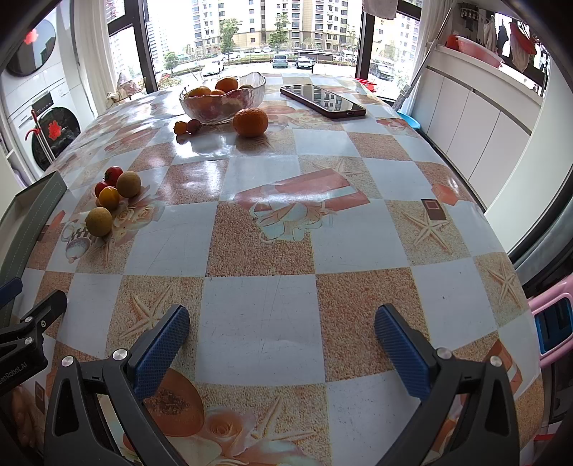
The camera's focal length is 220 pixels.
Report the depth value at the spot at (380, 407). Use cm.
8.2cm
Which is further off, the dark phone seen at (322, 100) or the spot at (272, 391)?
The dark phone seen at (322, 100)
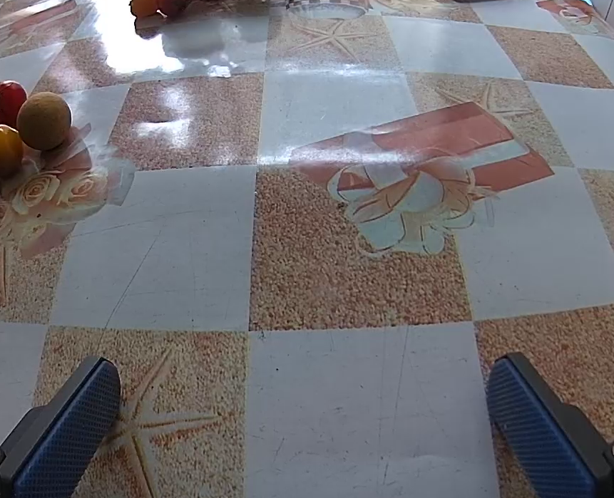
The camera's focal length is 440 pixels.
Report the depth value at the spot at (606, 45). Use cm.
22.3cm
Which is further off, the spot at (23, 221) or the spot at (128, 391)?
The spot at (23, 221)
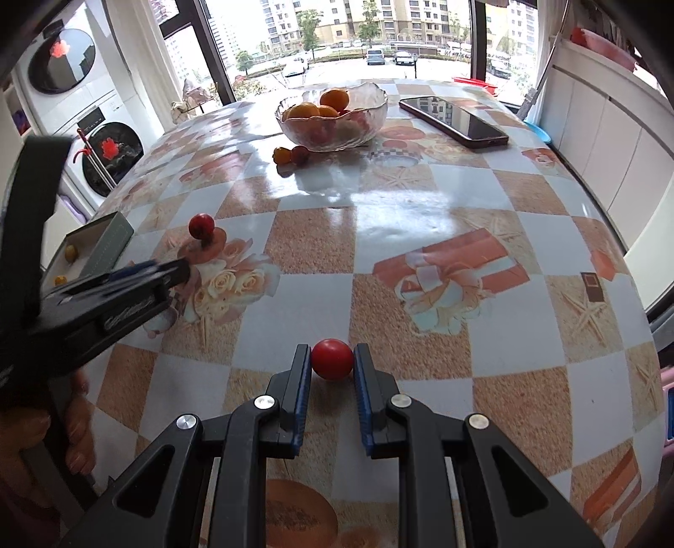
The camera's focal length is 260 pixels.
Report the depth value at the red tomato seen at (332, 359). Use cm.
11.1cm
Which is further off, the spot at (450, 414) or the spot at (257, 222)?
The spot at (257, 222)
